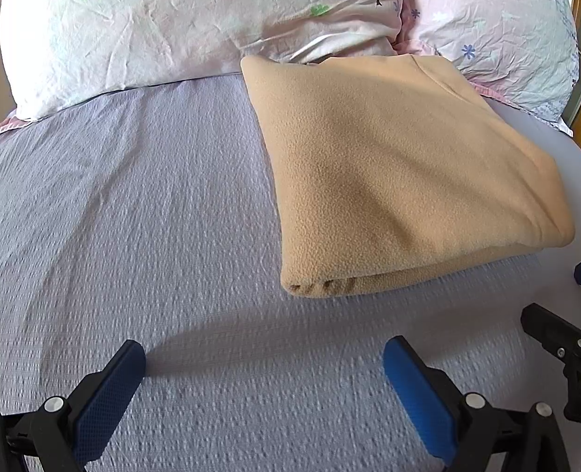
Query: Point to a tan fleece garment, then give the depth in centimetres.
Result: <397, 172>, 15.1 centimeters
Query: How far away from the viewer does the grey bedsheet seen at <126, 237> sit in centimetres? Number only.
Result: 14.6
